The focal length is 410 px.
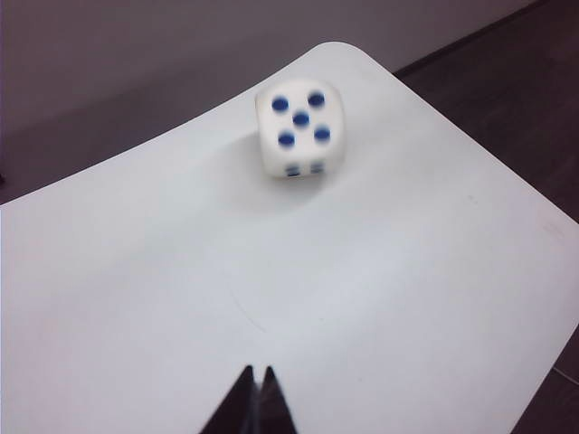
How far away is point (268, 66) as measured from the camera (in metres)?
1.016

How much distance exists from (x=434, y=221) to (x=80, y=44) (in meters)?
0.618

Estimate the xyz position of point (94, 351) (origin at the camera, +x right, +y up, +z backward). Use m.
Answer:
(-0.158, -0.104, -0.322)

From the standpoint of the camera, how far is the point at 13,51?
60.7 centimetres

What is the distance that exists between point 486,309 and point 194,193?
1.020 feet

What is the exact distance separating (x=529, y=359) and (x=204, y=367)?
11.57 inches

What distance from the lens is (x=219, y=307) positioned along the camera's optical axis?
14.03 inches

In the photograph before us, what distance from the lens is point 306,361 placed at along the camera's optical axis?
0.344 metres

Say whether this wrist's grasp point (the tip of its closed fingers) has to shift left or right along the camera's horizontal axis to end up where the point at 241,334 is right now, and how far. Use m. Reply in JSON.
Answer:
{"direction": "left", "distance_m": 0.038}

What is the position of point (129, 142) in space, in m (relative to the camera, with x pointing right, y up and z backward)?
(-0.365, 0.165, -0.900)

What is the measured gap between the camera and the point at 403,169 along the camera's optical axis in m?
0.488

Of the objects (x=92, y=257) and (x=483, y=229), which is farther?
(x=483, y=229)

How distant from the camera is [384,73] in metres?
0.579

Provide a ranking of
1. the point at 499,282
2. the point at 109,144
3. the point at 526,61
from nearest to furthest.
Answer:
1. the point at 499,282
2. the point at 109,144
3. the point at 526,61

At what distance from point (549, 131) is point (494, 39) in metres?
0.511

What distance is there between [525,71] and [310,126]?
5.247 ft

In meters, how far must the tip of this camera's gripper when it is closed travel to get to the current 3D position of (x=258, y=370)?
0.255

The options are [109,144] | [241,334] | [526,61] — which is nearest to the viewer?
[241,334]

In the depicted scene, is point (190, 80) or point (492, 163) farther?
point (190, 80)

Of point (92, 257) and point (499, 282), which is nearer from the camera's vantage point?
point (92, 257)

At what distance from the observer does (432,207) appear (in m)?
0.464

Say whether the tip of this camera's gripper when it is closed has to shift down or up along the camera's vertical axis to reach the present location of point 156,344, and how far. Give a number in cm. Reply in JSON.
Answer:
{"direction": "down", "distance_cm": 6.4}

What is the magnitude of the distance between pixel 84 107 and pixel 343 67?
49.4cm

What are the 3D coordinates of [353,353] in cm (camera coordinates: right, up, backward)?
(4.8, -11.7, -35.5)

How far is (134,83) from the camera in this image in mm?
797

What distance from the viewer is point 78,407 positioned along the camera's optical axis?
0.300 meters

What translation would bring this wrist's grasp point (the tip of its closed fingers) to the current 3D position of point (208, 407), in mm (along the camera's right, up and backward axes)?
(-58, -106, -218)
